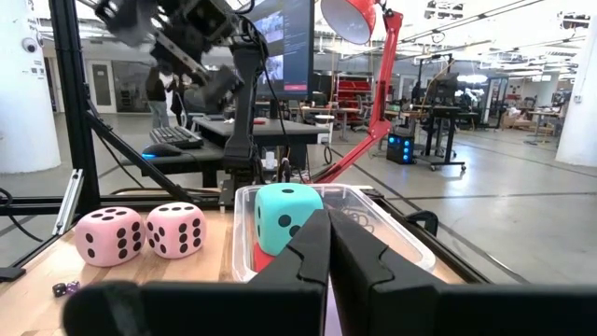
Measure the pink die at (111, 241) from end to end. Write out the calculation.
True span: about 9.8 cm
Edges: (104, 208), (116, 264)
Span in the image = sqrt((116 - 104)^2 + (264 - 208)^2) = 57 px
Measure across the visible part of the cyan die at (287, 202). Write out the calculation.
True span: about 9.3 cm
Edges: (257, 233), (304, 185)
Span in the image = sqrt((304 - 257)^2 + (233 - 185)^2) = 67 px
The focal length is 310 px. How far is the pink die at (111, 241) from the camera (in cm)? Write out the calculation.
Depth = focal length * true span / span in the image = 310 * 9.8 / 57 = 53.3 cm
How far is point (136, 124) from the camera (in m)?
4.83
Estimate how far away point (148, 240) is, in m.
0.55
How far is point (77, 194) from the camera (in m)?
0.66
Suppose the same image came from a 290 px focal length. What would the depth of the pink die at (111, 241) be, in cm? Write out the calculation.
Depth = focal length * true span / span in the image = 290 * 9.8 / 57 = 49.9 cm
